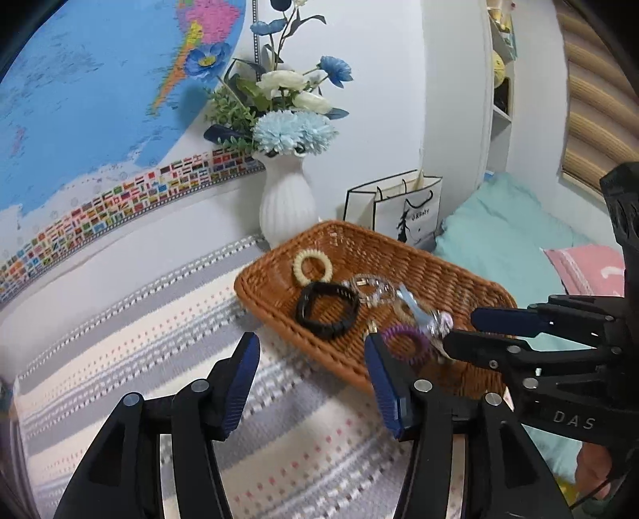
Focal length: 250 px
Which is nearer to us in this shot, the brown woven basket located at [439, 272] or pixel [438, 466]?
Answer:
pixel [438, 466]
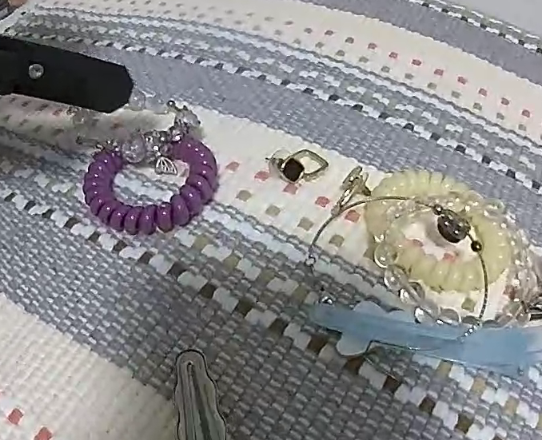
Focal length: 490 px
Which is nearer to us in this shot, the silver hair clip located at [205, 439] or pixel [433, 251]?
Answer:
silver hair clip located at [205, 439]
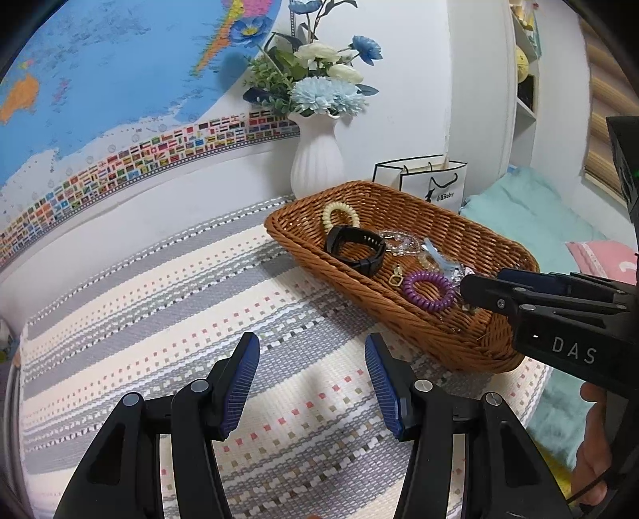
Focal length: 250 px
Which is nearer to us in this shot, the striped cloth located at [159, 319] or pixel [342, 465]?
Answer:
pixel [342, 465]
